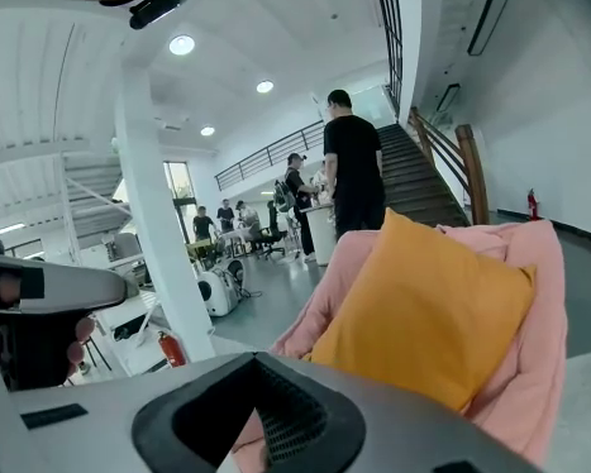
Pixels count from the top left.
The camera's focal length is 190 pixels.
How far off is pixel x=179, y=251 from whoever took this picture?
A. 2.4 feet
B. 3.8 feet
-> B
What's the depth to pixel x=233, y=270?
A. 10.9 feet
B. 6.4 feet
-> B
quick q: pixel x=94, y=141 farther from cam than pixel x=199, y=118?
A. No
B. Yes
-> A
